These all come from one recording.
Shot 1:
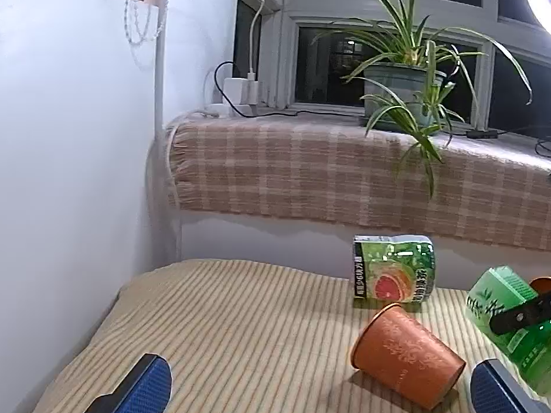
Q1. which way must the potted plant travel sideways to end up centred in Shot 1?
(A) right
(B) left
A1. B

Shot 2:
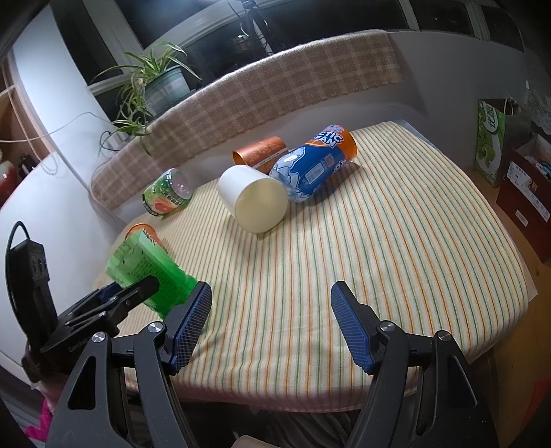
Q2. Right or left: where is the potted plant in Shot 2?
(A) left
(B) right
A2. A

